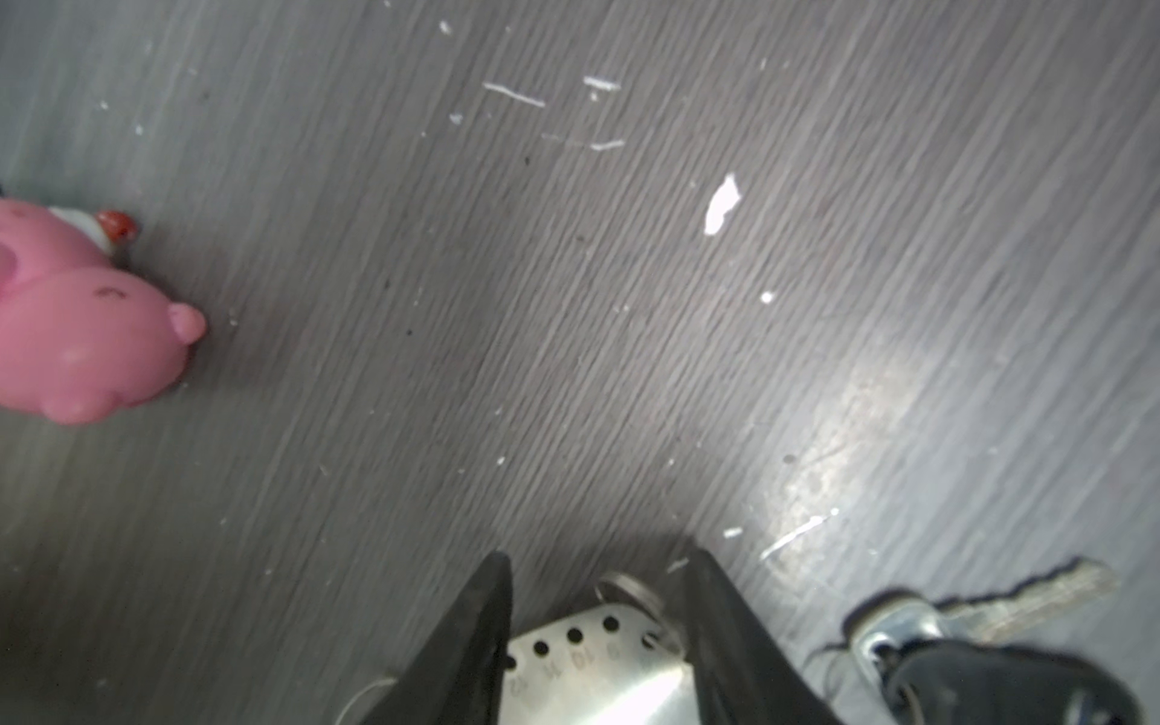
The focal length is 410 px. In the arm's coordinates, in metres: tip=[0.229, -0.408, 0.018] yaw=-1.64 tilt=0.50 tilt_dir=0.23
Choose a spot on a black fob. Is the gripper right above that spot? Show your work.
Black fob: at (1004, 684)
Going straight down, the gripper lands at: (595, 564)
Error right in the image ≈ 0.088 m
Error up in the image ≈ -0.017 m
Image right, in the arm's axes = (cos(yaw), sin(yaw)) = (cos(-1.64), sin(-1.64)) = (-0.069, -0.998)
Image up, in the arm's axes = (-sin(yaw), cos(yaw)) = (0.998, -0.069)
Move = error right × image right + error up × image up = 0.088 × (-0.069, -0.998) + (-0.017) × (0.998, -0.069) = (-0.023, -0.087) m
New position = tip + move = (0.229, -0.408) + (-0.023, -0.087) = (0.206, -0.495) m
Distance to move = √((-0.023)² + (-0.087)²) = 0.090 m
Lined up (within 0.02 m)? 0.090 ≥ 0.02, so no
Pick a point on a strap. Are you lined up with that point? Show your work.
Strap: at (602, 666)
Going straight down, the gripper lands at: (595, 564)
Error right in the image ≈ 0.002 m
Error up in the image ≈ -0.020 m
Image right, in the arm's axes = (cos(yaw), sin(yaw)) = (cos(-1.64), sin(-1.64)) = (-0.069, -0.998)
Image up, in the arm's axes = (-sin(yaw), cos(yaw)) = (0.998, -0.069)
Move = error right × image right + error up × image up = 0.002 × (-0.069, -0.998) + (-0.020) × (0.998, -0.069) = (-0.020, -0.001) m
New position = tip + move = (0.229, -0.408) + (-0.020, -0.001) = (0.209, -0.409) m
Distance to move = √((-0.020)² + (-0.001)²) = 0.02002 m
Lined up (within 0.02 m)? 0.02002 ≥ 0.02, so no
